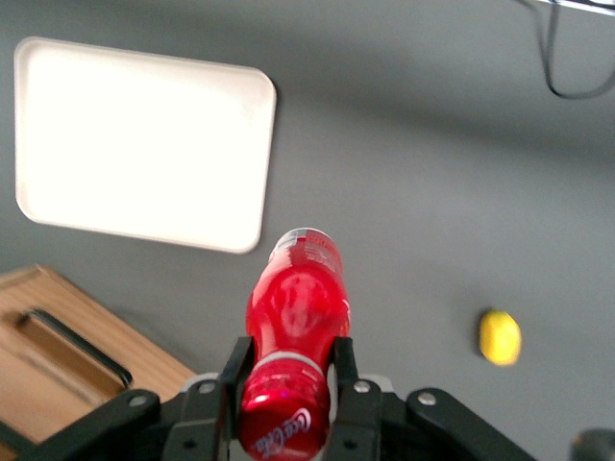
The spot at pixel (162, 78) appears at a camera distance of 535mm.
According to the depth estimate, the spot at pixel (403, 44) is 520mm from the camera.
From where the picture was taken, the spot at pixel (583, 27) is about 509mm away.
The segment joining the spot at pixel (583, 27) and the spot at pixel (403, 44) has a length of 249mm.
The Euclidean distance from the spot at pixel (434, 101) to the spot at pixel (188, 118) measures 360mm.
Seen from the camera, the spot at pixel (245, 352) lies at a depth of 137mm.
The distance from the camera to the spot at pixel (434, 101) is 532mm.
